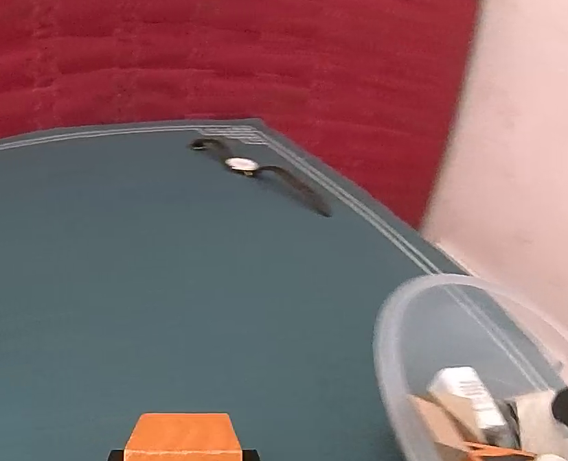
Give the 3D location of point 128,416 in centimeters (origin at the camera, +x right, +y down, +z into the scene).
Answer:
(-6.8, 8.2, 16.5)

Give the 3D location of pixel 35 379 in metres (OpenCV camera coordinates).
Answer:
(-0.117, 0.067, 0.167)

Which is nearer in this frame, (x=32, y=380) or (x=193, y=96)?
(x=32, y=380)

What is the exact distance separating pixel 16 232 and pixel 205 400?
19.6cm

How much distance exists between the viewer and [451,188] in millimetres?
930

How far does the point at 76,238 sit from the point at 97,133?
0.784ft

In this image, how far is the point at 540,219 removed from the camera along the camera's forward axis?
2.451 ft

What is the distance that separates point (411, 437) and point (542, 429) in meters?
0.110

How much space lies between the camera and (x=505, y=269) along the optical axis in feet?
2.696

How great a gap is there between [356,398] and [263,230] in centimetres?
16.3

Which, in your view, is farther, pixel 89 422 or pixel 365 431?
pixel 365 431

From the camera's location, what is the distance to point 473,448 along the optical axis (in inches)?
6.41

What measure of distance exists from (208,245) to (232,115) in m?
0.345

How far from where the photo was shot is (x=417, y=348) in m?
0.249

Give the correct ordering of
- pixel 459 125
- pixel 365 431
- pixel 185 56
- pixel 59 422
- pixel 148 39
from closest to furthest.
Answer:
1. pixel 59 422
2. pixel 365 431
3. pixel 148 39
4. pixel 185 56
5. pixel 459 125

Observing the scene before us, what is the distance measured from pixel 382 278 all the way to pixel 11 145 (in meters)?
0.409

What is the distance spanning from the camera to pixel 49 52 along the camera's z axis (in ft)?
1.387

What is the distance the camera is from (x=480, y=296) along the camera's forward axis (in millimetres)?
292

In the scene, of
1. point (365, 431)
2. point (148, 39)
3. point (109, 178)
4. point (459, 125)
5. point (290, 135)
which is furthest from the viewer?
point (459, 125)

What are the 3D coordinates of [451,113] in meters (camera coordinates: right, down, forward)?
(0.368, -0.271, 0.858)

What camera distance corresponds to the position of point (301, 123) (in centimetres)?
66.4

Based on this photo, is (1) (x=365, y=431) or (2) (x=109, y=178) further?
(2) (x=109, y=178)

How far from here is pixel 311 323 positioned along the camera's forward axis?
25.4 cm
